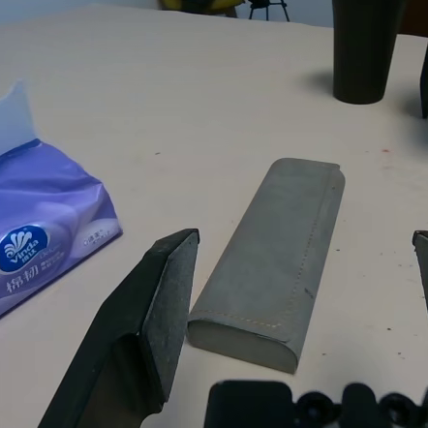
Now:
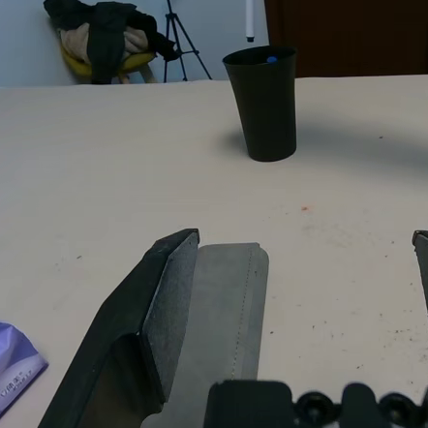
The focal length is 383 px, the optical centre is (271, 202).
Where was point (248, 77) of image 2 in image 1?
[355, 7]
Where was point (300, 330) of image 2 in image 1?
[368, 253]
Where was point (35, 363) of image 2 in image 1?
[113, 226]
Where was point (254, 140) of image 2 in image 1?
[342, 79]
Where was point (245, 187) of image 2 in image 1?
[326, 121]
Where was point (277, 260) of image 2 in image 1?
[351, 190]
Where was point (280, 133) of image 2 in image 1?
[372, 74]
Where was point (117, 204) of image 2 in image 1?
[198, 116]
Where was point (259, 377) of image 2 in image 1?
[320, 283]
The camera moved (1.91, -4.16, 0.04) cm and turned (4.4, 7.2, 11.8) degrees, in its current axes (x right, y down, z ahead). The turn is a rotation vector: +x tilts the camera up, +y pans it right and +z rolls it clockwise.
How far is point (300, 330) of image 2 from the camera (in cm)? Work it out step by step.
Match in image 1: (368, 253)
Lens distortion: small
Without the rotation = (368, 253) rotated by (-4.4, -7.2, -11.8) degrees = (330, 266)
Parallax in y = 266 - 330 = -64 px
Pixels from centre = 266 - 202 = 64 px
Depth = (focal length * move down - pixels from centre * move ahead) / parallax = (383 * (-4.16) - 64 * 0.04) / (-64) = (-1593.28 - 2.56) / (-64) = -1595.84 / (-64) = 24.9 cm
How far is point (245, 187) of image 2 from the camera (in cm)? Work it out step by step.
Match in image 1: (326, 121)
Lens distortion: small
Without the rotation = (326, 121) rotated by (-4.4, -7.2, -11.8) degrees = (263, 147)
Parallax in y = 147 - 187 = -40 px
Pixels from centre = 147 - 202 = -55 px
Depth = (focal length * move down - pixels from centre * move ahead) / parallax = (383 * (-4.16) - (-55) * 0.04) / (-40) = (-1593.28 - (-2.2)) / (-40) = -1591.08 / (-40) = 39.8 cm
